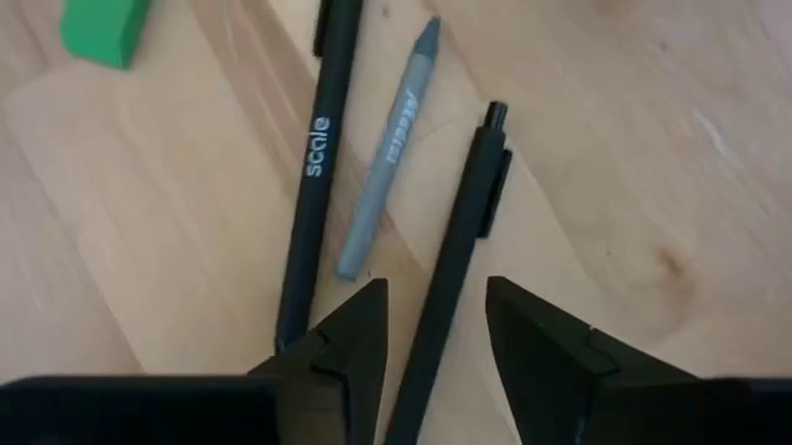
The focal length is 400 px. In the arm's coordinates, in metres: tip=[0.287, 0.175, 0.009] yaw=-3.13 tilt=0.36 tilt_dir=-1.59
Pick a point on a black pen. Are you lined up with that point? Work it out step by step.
Black pen: pixel (464, 235)
Going straight down, the gripper lands at: (431, 284)
Error right in the image ≈ 0.010 m
Error up in the image ≈ 0.015 m
Image right, in the arm's axes = (cos(yaw), sin(yaw)) = (cos(-3.13), sin(-3.13)) = (-1.000, -0.012)
Image up, in the arm's axes = (-sin(yaw), cos(yaw)) = (0.012, -1.000)
Move = error right · image right + error up · image up = 0.010 · (-1.000, -0.012) + 0.015 · (0.012, -1.000) = (-0.010, -0.015) m
Target = tip + move = (0.287, 0.175) + (-0.010, -0.015) = (0.277, 0.160) m
Distance to move = √((-0.010)² + (-0.015)²) = 0.018 m
Lined up (within 0.02 m)? 0.018 < 0.02, so yes
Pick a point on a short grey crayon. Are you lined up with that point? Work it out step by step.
Short grey crayon: pixel (390, 147)
Going straight down, the gripper lands at: (431, 284)
Error right in the image ≈ -0.013 m
Error up in the image ≈ 0.042 m
Image right, in the arm's axes = (cos(yaw), sin(yaw)) = (cos(-3.13), sin(-3.13)) = (-1.000, -0.012)
Image up, in the arm's axes = (-sin(yaw), cos(yaw)) = (0.012, -1.000)
Move = error right · image right + error up · image up = -0.013 · (-1.000, -0.012) + 0.042 · (0.012, -1.000) = (0.014, -0.042) m
Target = tip + move = (0.287, 0.175) + (0.014, -0.042) = (0.301, 0.133) m
Distance to move = √(0.014² + (-0.042)²) = 0.044 m
Lined up (within 0.02 m)? 0.044 ≥ 0.02, so no
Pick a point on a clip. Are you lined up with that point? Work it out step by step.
Clip: pixel (498, 192)
Going straight down, the gripper lands at: (431, 284)
Error right in the image ≈ 0.021 m
Error up in the image ≈ 0.029 m
Image right, in the arm's axes = (cos(yaw), sin(yaw)) = (cos(-3.13), sin(-3.13)) = (-1.000, -0.012)
Image up, in the arm's axes = (-sin(yaw), cos(yaw)) = (0.012, -1.000)
Move = error right · image right + error up · image up = 0.021 · (-1.000, -0.012) + 0.029 · (0.012, -1.000) = (-0.021, -0.029) m
Target = tip + move = (0.287, 0.175) + (-0.021, -0.029) = (0.266, 0.146) m
Distance to move = √((-0.021)² + (-0.029)²) = 0.036 m
Lined up (within 0.02 m)? 0.036 ≥ 0.02, so no
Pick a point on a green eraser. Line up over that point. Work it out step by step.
Green eraser: pixel (107, 29)
Going straight down, the gripper lands at: (431, 284)
Error right in the image ≈ -0.102 m
Error up in the image ≈ 0.080 m
Image right, in the arm's axes = (cos(yaw), sin(yaw)) = (cos(-3.13), sin(-3.13)) = (-1.000, -0.012)
Image up, in the arm's axes = (-sin(yaw), cos(yaw)) = (0.012, -1.000)
Move = error right · image right + error up · image up = -0.102 · (-1.000, -0.012) + 0.080 · (0.012, -1.000) = (0.103, -0.079) m
Target = tip + move = (0.287, 0.175) + (0.103, -0.079) = (0.390, 0.096) m
Distance to move = √(0.103² + (-0.079)²) = 0.130 m
Already lined up (within 0.02 m)? 0.130 ≥ 0.02, so no
